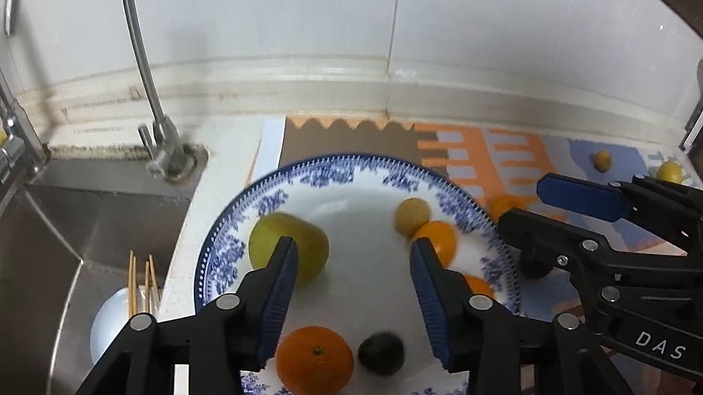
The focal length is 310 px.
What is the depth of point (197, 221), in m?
0.221
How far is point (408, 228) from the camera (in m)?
0.213
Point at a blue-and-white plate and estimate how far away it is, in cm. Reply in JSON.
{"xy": [238, 232], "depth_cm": 20.4}
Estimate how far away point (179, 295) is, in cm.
17.5
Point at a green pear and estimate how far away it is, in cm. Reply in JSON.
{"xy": [308, 242], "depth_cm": 17.0}
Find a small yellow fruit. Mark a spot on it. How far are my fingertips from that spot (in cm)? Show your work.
Where the fingertips would meet: pixel (353, 247), depth ≈ 13.1 cm
Small yellow fruit: pixel (413, 215), depth ≈ 21.3 cm
Ahead = object depth - fingertip depth = 21.3 - 13.1 = 8.2 cm
Right of the fingertips ≈ 4.2 cm
Down from the fingertips ≈ -0.1 cm
Distance = sqrt(ahead^2 + right^2 + down^2) = sqrt(8.2^2 + 4.2^2 + (-0.1)^2) = 9.2 cm
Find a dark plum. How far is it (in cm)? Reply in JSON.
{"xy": [381, 352], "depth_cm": 14.8}
